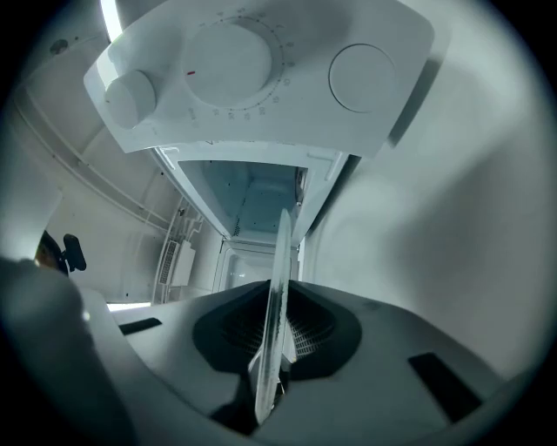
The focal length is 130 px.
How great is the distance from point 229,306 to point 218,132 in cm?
10.9

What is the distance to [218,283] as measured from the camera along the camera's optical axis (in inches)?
13.04

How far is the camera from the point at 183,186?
0.183 meters

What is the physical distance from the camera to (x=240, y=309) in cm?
6.7

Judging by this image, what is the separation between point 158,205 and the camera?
2.101 m

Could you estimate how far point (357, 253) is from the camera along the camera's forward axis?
132 mm

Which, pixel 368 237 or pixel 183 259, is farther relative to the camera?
pixel 183 259

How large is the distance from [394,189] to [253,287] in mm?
134

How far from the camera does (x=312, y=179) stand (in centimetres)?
14.9

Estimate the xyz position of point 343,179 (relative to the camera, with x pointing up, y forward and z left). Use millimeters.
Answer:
(56, 168, -89)

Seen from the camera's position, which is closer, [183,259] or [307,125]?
[307,125]

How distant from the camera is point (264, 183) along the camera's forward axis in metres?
0.494

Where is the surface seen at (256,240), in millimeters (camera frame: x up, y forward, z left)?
(-62, 376, 68)

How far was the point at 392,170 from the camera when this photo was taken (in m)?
0.084

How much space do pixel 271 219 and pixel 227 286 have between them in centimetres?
25.0

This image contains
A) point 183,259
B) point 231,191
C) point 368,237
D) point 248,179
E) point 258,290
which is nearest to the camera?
point 258,290

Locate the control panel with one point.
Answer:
(231, 62)

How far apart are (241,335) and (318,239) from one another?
232 millimetres
